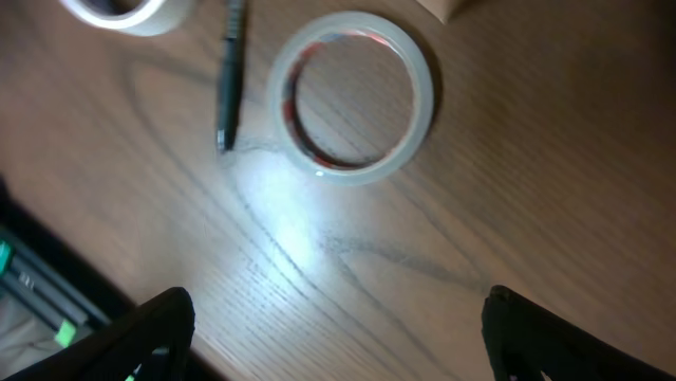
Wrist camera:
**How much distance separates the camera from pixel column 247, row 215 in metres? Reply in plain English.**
Looks like 0.235m.

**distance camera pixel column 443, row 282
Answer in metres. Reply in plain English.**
Roughly 0.213m.

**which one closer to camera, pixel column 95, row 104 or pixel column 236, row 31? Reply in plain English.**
Pixel column 236, row 31 is closer.

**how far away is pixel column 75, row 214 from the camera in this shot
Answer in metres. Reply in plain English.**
It's 0.272m away.

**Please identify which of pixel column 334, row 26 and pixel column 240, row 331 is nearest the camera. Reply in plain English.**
That would be pixel column 334, row 26.

